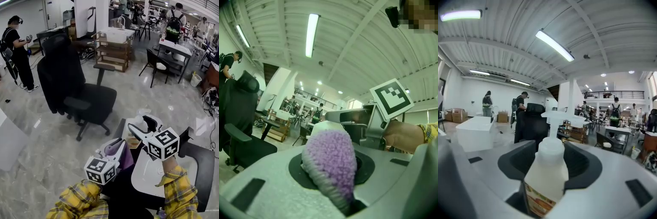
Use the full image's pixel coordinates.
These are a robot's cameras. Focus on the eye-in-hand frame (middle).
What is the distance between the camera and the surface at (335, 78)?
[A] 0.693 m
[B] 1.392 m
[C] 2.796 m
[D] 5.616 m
[C]
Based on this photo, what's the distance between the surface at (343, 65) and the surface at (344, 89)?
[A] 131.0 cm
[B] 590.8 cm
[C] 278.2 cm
[A]
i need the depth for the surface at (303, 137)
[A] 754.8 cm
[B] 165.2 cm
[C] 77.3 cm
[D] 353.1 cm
[B]
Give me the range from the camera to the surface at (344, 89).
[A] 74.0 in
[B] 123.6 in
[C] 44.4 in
[B]
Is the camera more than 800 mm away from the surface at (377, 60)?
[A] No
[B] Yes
[B]
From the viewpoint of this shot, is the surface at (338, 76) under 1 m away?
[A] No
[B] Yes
[A]
